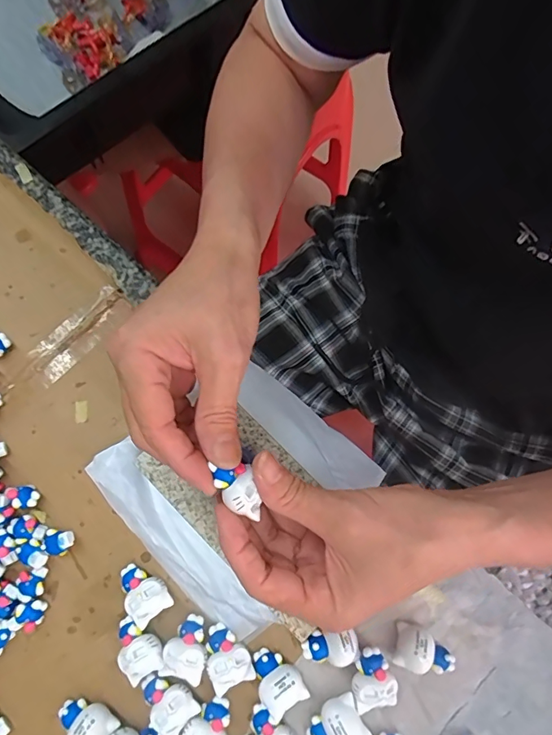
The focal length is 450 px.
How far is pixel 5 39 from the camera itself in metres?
0.536

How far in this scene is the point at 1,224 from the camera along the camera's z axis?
0.340 metres

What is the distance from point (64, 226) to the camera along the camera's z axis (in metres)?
0.350

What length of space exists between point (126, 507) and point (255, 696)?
13.8 cm

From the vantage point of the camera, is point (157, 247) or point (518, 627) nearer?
point (518, 627)

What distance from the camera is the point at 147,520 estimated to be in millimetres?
271

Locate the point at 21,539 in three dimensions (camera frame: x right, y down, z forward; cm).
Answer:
(-15.8, 10.8, 26.5)

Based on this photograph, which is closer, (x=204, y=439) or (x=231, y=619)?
(x=204, y=439)

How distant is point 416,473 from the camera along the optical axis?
0.506 metres

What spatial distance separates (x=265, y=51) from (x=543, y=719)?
457mm

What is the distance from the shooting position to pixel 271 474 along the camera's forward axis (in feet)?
0.689

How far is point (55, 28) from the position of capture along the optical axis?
51.5 centimetres

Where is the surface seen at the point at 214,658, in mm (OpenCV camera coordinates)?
(-35, 169, 242)

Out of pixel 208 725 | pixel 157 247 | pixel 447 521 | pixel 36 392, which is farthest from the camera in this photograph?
pixel 157 247

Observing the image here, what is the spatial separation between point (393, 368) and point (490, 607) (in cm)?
22.9

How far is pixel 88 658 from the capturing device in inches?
9.99

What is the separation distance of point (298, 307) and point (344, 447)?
0.198 m

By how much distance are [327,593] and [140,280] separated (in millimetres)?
251

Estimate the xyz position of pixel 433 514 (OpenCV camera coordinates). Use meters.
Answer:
(0.073, 0.069, 0.204)

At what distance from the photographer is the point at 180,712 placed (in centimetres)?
23.2

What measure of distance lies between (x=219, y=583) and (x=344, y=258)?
0.317 meters

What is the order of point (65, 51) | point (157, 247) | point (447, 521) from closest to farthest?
point (447, 521)
point (65, 51)
point (157, 247)

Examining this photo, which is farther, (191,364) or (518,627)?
(518,627)
